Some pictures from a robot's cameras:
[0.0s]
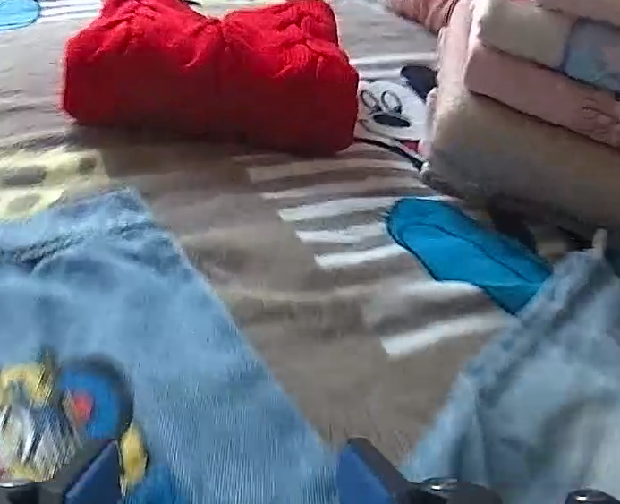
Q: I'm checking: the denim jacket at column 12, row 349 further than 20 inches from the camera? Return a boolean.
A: False
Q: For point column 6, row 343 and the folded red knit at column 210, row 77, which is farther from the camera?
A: The folded red knit at column 210, row 77.
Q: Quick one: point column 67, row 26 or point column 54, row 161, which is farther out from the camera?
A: Point column 67, row 26.
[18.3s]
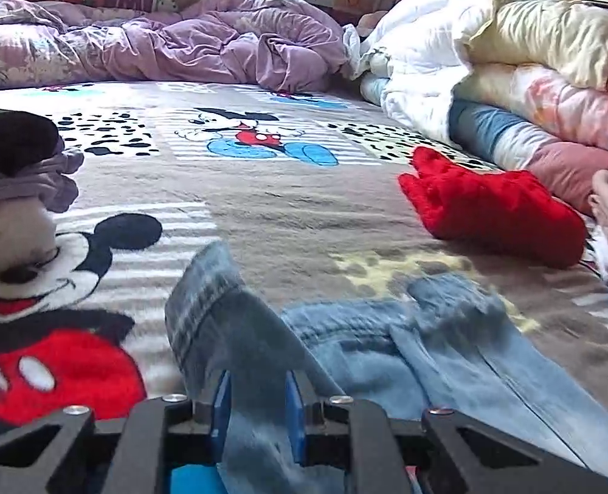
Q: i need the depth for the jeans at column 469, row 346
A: 10.9 inches.
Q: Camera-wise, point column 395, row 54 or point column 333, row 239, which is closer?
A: Point column 333, row 239.
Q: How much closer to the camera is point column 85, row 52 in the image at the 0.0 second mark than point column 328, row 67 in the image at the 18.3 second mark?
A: 37.6 inches.
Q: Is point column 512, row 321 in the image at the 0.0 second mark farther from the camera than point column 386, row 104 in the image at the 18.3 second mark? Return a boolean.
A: False
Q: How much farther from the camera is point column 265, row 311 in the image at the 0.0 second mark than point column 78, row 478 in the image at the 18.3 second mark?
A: 9.6 inches.
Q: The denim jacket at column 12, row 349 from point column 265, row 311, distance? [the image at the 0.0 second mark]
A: 4.6 inches.
